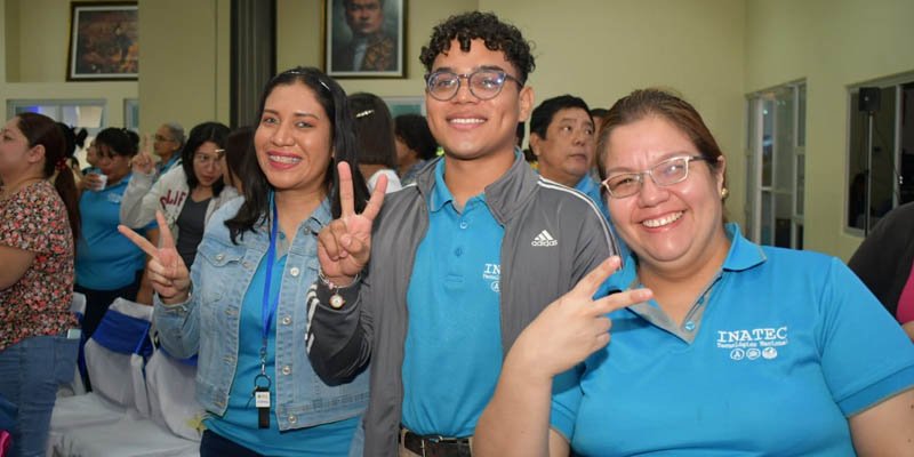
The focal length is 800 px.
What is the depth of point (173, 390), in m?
3.123
